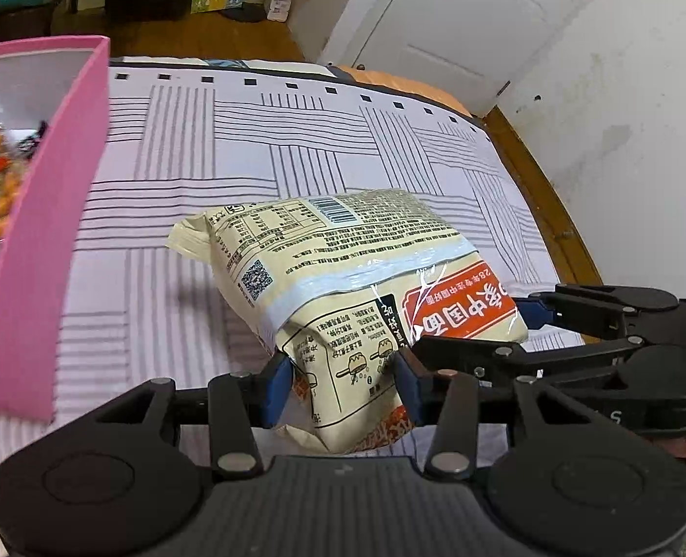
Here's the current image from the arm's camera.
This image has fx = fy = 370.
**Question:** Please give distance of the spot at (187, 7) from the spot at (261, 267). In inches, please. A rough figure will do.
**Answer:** Estimated: 61 in.

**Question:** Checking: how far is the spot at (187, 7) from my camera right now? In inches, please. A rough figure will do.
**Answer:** Its depth is about 42 in.

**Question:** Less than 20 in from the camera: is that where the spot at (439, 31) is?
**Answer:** No

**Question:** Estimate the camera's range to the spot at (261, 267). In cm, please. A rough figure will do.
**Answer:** Depth: 14 cm.

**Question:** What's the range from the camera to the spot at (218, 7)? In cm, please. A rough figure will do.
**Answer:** Roughly 120 cm from the viewpoint.

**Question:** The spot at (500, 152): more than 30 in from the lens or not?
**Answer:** Yes

